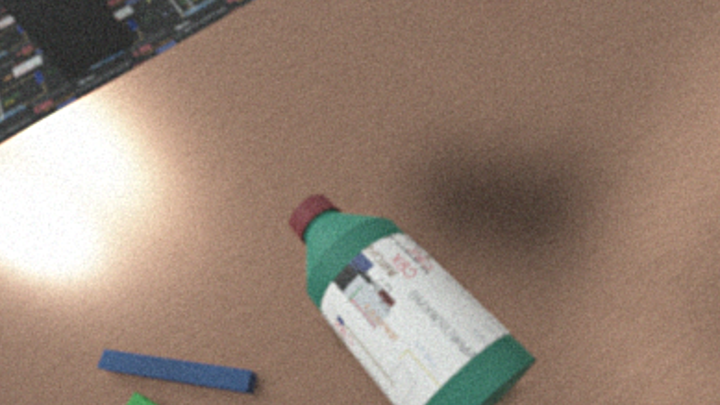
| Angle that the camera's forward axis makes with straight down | 34 deg |
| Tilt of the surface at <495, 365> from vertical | 72 deg |
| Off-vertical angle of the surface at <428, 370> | 66 deg |
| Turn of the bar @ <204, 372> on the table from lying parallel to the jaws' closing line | 11 deg |
